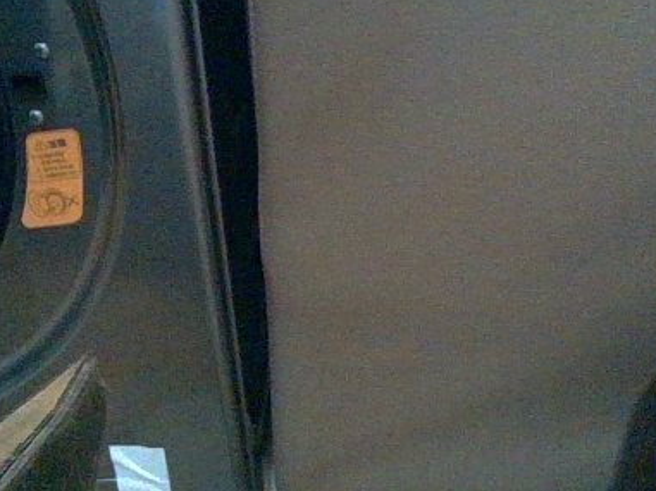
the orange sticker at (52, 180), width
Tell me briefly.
That'd be about 35 millimetres.
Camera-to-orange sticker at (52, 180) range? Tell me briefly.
Roughly 405 millimetres.
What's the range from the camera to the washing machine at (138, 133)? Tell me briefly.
386 millimetres, roughly.
